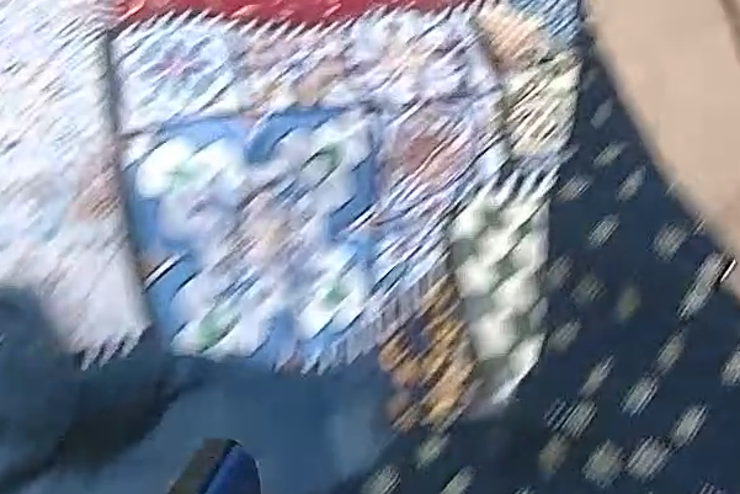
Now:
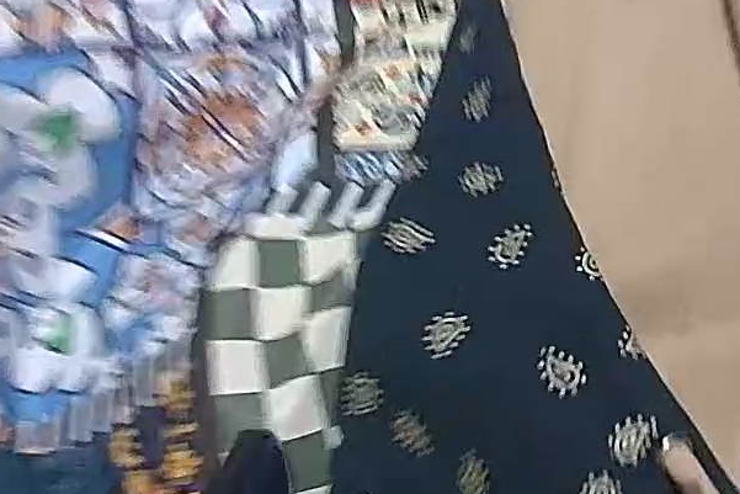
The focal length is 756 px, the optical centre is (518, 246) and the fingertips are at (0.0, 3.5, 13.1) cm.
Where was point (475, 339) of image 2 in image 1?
[619, 232]
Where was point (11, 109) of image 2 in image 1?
[296, 146]
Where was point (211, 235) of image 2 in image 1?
[439, 216]
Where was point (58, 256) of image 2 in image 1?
[332, 241]
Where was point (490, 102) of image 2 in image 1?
[607, 115]
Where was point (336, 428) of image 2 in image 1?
[542, 297]
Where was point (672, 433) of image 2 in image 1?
[735, 260]
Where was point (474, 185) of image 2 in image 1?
[605, 158]
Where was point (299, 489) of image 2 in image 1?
[522, 339]
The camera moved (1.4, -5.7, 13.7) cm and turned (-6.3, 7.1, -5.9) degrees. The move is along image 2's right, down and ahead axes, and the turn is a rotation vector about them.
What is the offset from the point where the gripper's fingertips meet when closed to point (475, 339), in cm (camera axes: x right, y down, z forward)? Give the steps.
Same point in image 1: (619, 232)
Lens distortion: small
Corrected for the turn = (619, 232) rotated by (6.3, -7.1, 5.9) degrees = (530, 155)
Disparity in y = 155 - 339 = -184 px
Pixels from centre = 155 - 246 = -91 px
Depth = (focal length * move down - pixels from centre * move ahead) / disparity = (756 * (-5.7) - (-91) * 13.7) / (-184) = (-4309.2 - (-1246.7)) / (-184) = -3062.5 / (-184) = 16.6 cm
Right of the camera = (x - centre x) * depth / focal length = (475 - 518) * 16.6 / 756 = -0.9 cm
Down from the camera = (y - centre y) * depth / focal length = (339 - 246) * 16.6 / 756 = 2.0 cm
Offset = (right, down, depth) - fingertips = (-0.9, 2.0, 16.6) - (0.0, 3.5, 13.1) = (-0.9, -1.5, 3.5) cm
Is that point where the fingertips would close? no
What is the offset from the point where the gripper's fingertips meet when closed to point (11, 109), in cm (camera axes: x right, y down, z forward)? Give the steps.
Same point in image 1: (296, 146)
Lens distortion: too large to triangulate
Depth by eye ≈ 19.4 cm
Right of the camera ≈ -15.8 cm
Down from the camera ≈ -4.3 cm
Offset = (right, down, depth) - fingertips = (-15.8, -4.3, 19.4) - (0.0, 3.5, 13.1) = (-15.8, -7.8, 6.3) cm
Is that point where the fingertips would close? no
